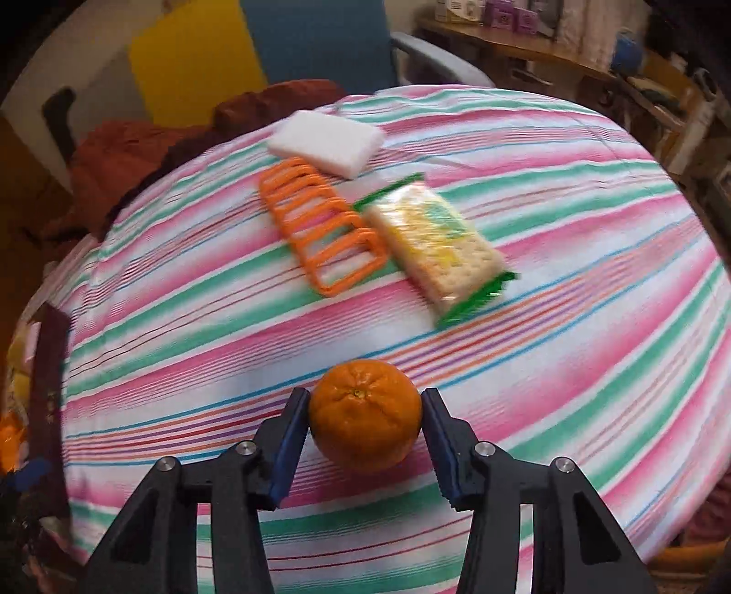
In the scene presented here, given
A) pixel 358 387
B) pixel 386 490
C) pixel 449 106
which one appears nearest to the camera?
pixel 358 387

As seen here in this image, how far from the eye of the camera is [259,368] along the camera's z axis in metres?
0.163

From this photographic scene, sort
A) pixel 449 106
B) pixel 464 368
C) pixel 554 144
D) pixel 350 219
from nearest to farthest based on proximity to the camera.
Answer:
1. pixel 464 368
2. pixel 350 219
3. pixel 554 144
4. pixel 449 106

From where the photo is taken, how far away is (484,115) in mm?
238

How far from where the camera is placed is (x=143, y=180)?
288mm

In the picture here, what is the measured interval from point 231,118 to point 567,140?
1.426 feet

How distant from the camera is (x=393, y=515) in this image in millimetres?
119

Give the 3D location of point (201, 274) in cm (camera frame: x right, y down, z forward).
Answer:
(-13.3, -3.6, 20.1)

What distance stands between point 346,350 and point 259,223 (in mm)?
134

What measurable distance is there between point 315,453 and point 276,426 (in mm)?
61

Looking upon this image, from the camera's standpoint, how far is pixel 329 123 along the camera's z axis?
210mm

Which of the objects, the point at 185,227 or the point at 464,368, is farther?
the point at 185,227

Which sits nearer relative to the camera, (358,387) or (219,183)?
(358,387)

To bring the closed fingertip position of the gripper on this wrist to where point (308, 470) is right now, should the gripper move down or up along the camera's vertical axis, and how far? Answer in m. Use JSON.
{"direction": "down", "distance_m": 0.046}

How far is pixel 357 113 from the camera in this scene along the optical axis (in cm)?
25.1

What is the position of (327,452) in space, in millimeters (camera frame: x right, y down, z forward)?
(-15, 54, 104)

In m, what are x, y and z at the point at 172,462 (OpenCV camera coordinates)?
(-0.060, 0.045, 0.065)

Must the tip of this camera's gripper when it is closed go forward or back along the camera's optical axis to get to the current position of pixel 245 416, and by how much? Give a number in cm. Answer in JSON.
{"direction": "forward", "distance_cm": 2.2}

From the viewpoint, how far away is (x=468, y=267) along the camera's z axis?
0.152 metres

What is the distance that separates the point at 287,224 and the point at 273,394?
0.121 meters

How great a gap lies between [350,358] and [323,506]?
0.086 m

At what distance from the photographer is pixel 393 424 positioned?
0.321 feet

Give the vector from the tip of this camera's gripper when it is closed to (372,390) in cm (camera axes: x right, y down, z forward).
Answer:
(0.2, -1.0, -2.8)

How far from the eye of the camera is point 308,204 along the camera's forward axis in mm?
205

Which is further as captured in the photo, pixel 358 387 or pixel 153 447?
pixel 153 447

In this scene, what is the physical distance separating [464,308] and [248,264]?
155 millimetres

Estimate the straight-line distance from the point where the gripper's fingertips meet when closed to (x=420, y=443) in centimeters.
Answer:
4.0
